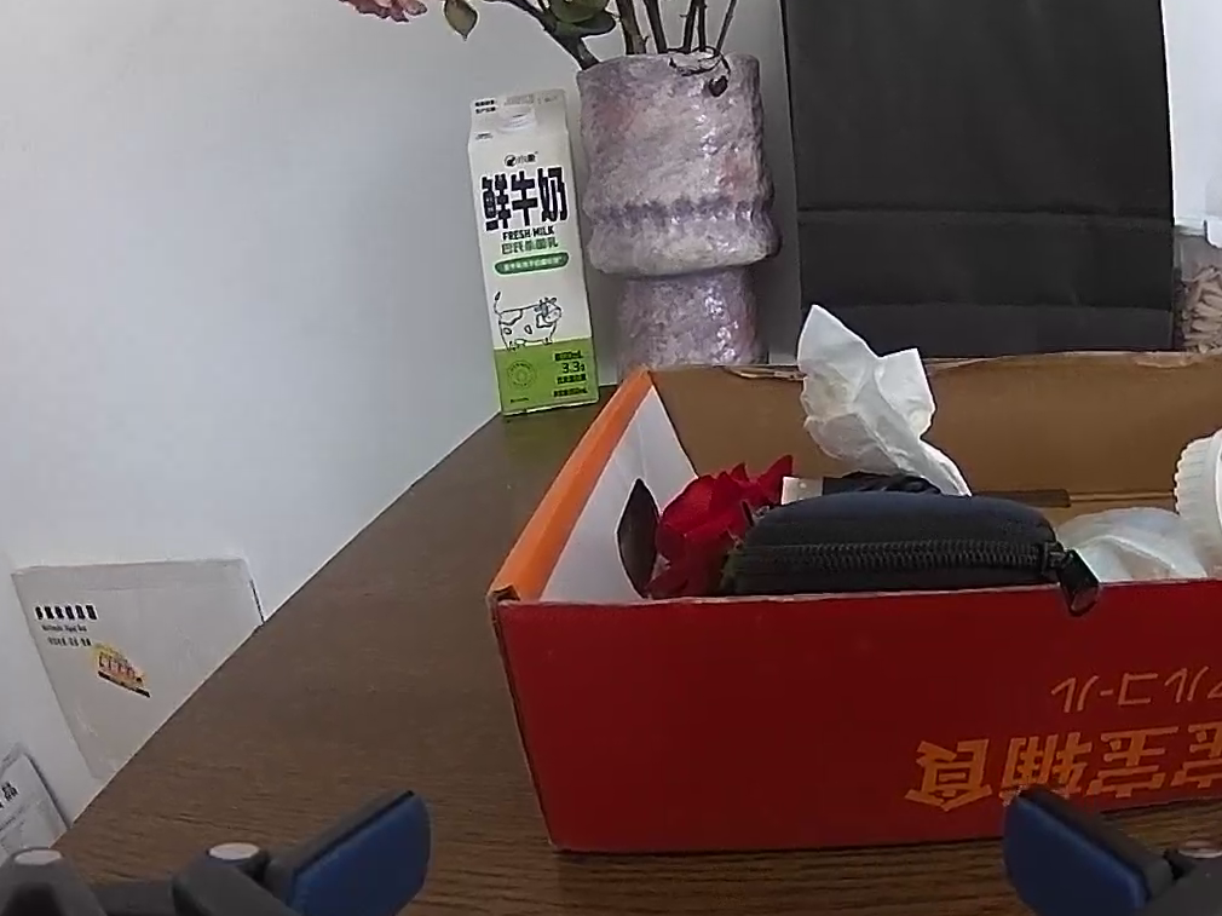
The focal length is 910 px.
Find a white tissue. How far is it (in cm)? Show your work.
Position in the image: (870, 410)
Edges: (858, 468), (912, 350)
Span in pixels = √((912 − 858)² + (468 − 350)²) = 130 px
Physical span ≈ 4.0 cm
Distance = focal length × physical span ÷ span in pixels = 910 × 4.0 ÷ 130 = 28.0 cm
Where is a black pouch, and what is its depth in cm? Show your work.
Position in the image: (857, 542)
Edges: (744, 538), (1080, 558)
Span in pixels = √((1080 − 744)² + (558 − 538)²) = 337 px
Physical span ≈ 6.8 cm
Distance = focal length × physical span ÷ span in pixels = 910 × 6.8 ÷ 337 = 18.4 cm
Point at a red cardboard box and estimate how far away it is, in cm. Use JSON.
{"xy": [802, 716], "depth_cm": 18.7}
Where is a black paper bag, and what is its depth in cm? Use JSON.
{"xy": [978, 88], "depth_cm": 50.3}
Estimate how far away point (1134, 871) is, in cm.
9.7
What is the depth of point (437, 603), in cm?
36.1
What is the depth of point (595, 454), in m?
0.277
